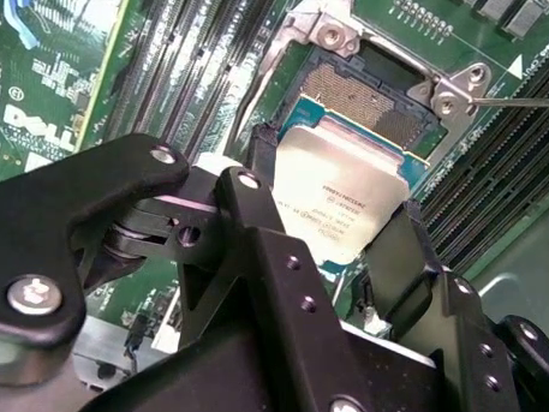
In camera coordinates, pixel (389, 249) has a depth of 14.4 centimetres.
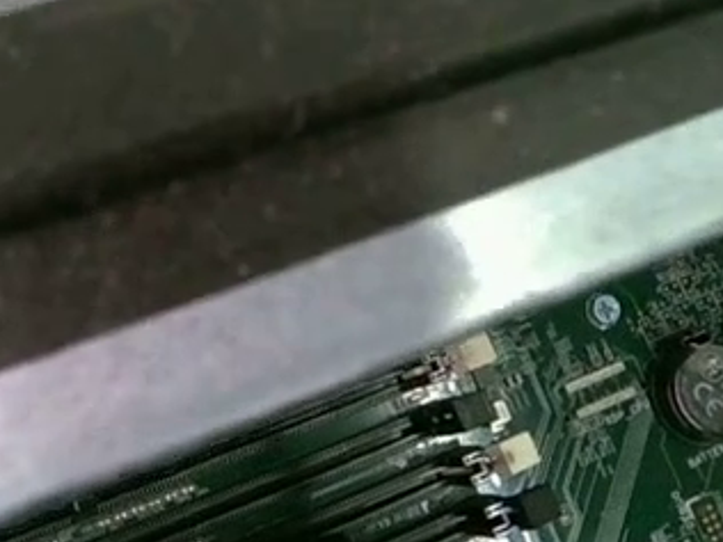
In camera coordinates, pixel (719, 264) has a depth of 21.9 centimetres.
